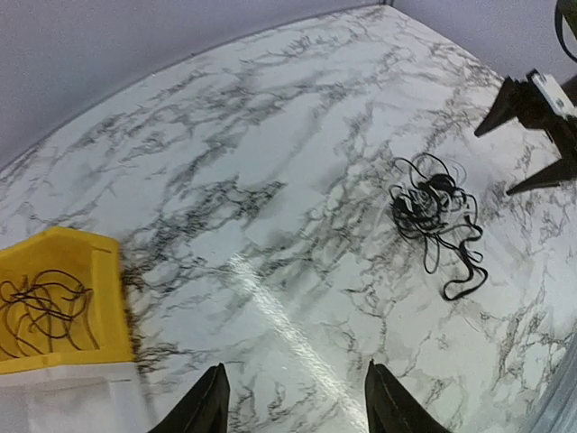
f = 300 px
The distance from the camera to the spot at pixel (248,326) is 26 cm.
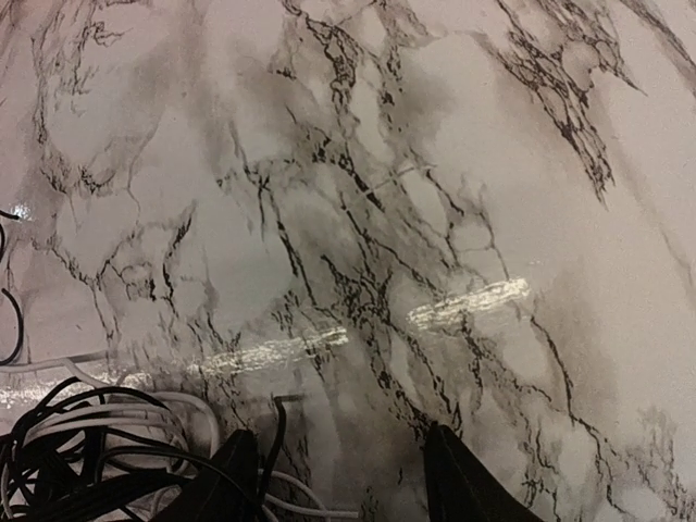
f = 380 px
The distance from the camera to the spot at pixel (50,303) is 11 cm.
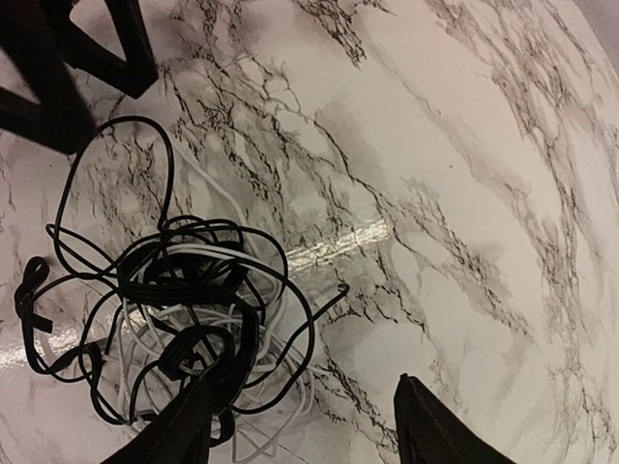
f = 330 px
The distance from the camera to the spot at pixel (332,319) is 16 cm.
